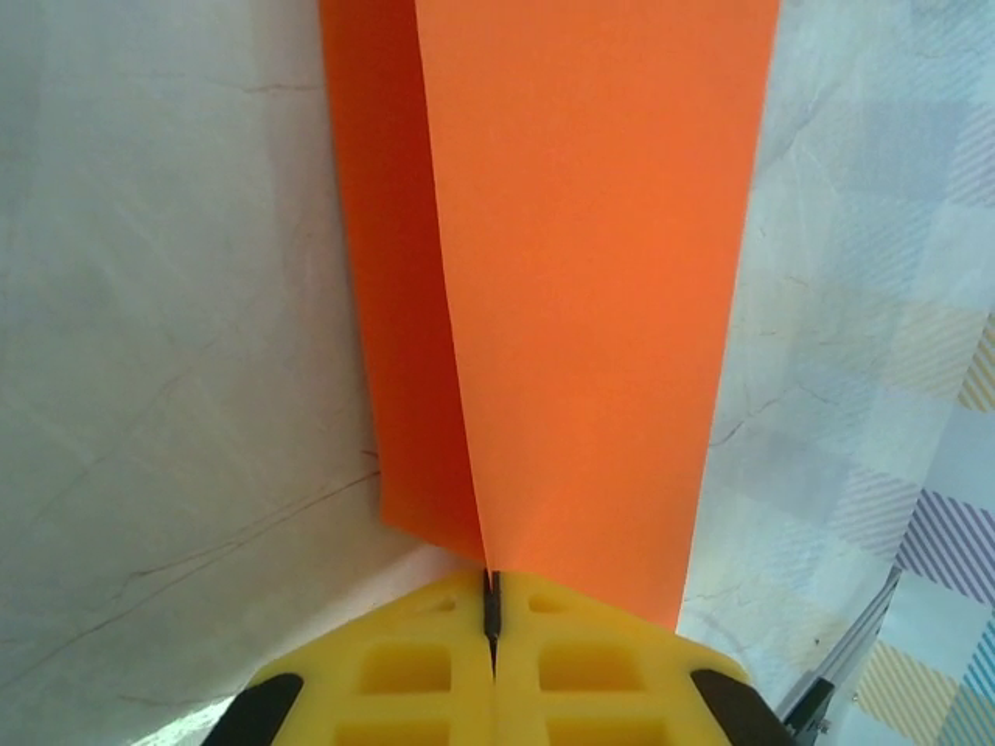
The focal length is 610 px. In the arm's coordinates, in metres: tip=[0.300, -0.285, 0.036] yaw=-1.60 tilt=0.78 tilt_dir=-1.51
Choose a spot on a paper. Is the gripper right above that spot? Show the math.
Paper: at (593, 280)
Spot straight below the gripper: (419, 552)
Error right in the picture ≈ 0.039 m
Error up in the picture ≈ 0.041 m
Picture right, in the arm's axes = (cos(yaw), sin(yaw)) = (cos(-1.60), sin(-1.60)) = (-0.029, -1.000)
Picture up, in the arm's axes = (-sin(yaw), cos(yaw)) = (1.000, -0.029)
Move = error right * picture right + error up * picture up = 0.039 * (-0.029, -1.000) + 0.041 * (1.000, -0.029) = (0.040, -0.040) m
Target = tip + move = (0.300, -0.285) + (0.040, -0.040) = (0.340, -0.325) m
Length of the move = sqrt(0.040^2 + (-0.040)^2) = 0.057 m
Lined up (within 0.02 m)? 0.057 >= 0.02, so no
